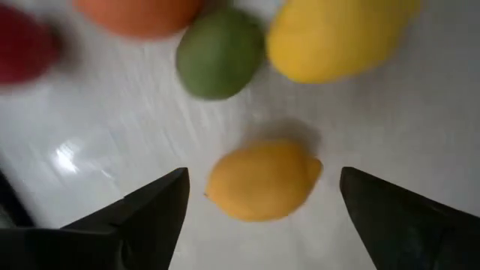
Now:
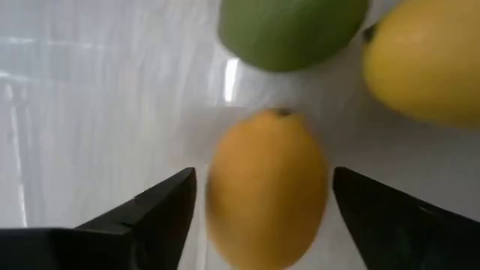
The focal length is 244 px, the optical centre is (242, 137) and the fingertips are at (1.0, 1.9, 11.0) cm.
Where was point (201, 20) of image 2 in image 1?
[177, 87]
